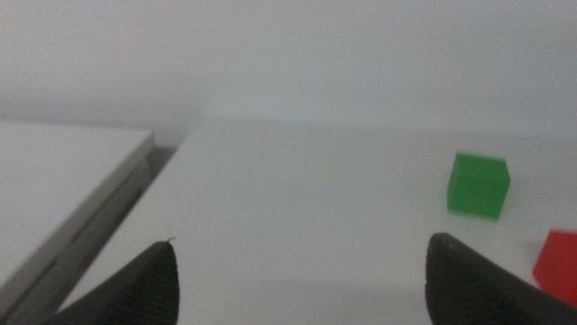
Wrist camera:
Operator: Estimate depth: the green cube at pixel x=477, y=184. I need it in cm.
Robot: 42.4 cm
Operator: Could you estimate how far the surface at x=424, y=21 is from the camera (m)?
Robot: 0.566 m
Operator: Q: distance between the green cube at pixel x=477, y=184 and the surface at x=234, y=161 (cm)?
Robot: 29.1 cm
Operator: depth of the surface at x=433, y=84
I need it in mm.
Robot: 607 mm
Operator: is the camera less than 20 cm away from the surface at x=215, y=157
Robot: No
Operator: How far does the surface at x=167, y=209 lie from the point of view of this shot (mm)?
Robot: 440 mm
